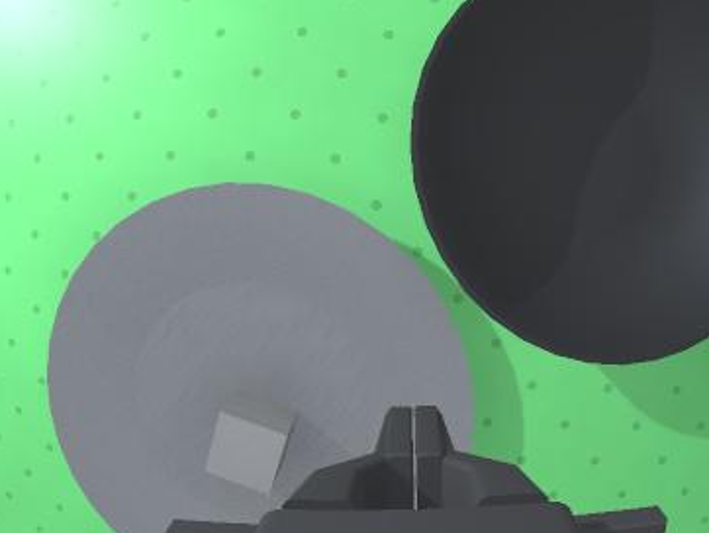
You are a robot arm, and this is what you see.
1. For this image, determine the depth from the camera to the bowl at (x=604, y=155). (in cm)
27.8 cm
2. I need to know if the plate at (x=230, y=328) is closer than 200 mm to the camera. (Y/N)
N
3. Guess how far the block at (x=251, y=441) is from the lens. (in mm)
271 mm
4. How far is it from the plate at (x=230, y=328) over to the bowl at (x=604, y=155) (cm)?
22.0 cm
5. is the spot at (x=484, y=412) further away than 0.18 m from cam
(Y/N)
Y
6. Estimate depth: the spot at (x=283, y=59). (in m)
0.290 m
